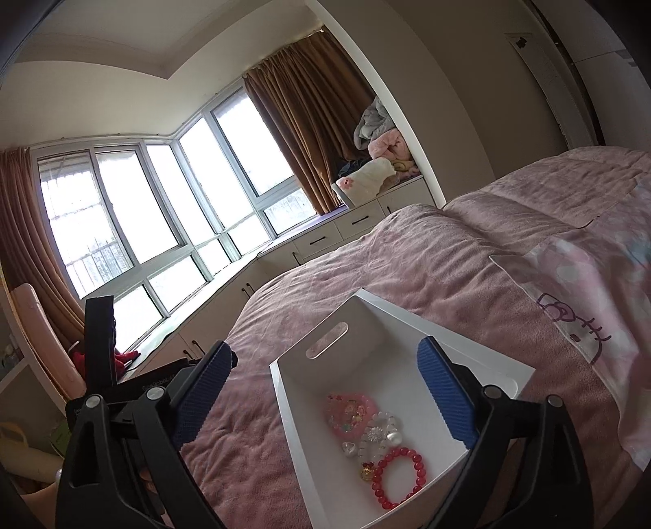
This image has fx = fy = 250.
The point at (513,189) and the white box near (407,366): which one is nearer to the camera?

the white box near (407,366)

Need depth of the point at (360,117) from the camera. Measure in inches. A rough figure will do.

~76 in

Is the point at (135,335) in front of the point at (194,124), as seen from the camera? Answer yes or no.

yes

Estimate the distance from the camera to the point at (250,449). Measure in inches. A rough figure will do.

~12 in

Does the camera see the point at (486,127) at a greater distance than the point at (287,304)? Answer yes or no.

yes

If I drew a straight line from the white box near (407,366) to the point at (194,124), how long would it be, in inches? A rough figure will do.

~121 in

